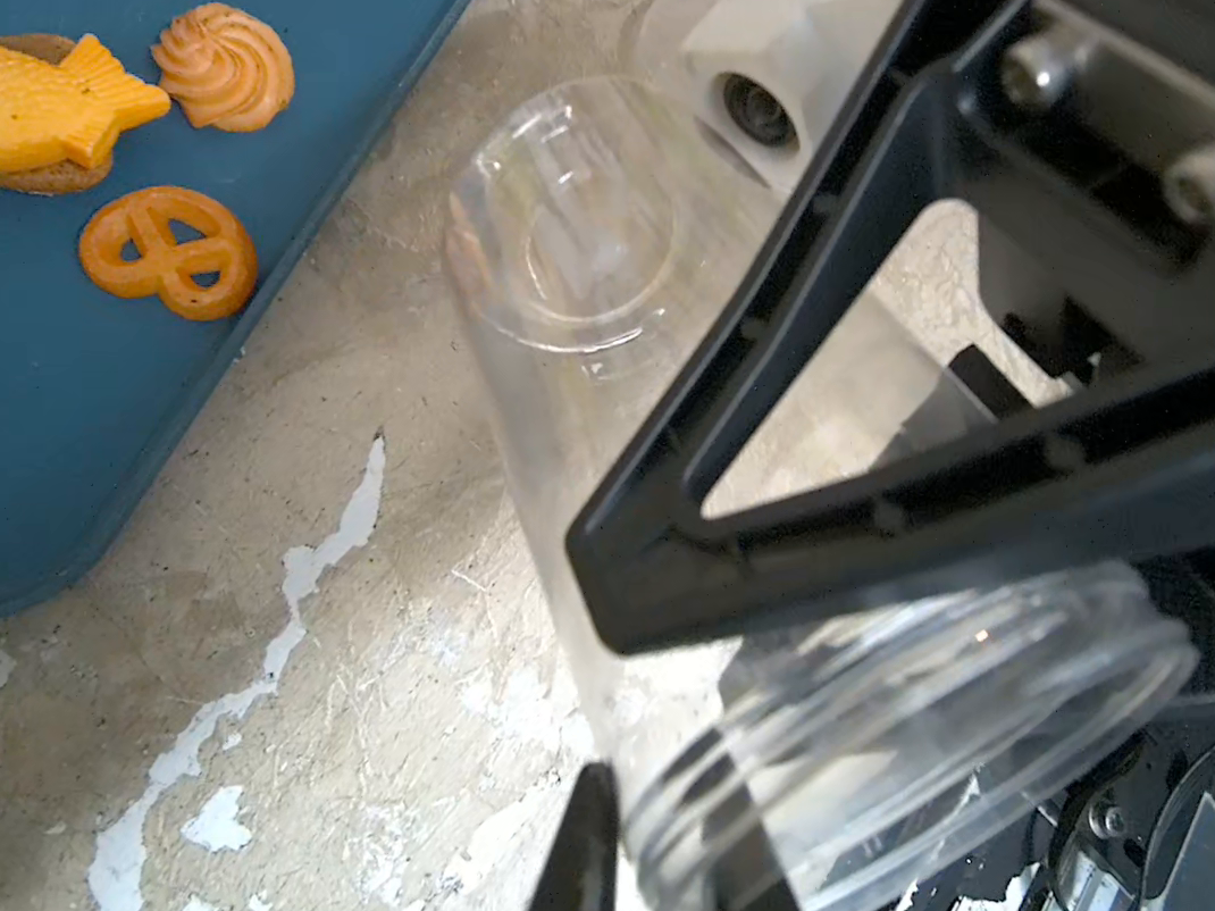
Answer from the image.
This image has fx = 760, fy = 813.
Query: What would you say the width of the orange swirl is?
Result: Close to 37 mm.
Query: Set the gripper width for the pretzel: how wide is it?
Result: That'd be about 33 mm.
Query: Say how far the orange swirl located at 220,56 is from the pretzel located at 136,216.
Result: Somewhere around 56 mm.
